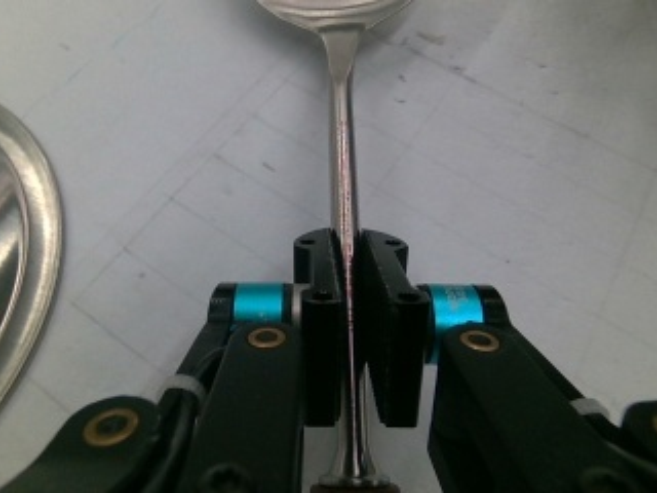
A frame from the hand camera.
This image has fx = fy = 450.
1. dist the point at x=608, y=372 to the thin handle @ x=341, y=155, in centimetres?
approx 9.2 cm
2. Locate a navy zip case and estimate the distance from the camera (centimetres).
I can't find the navy zip case in this picture.
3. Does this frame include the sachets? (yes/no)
No
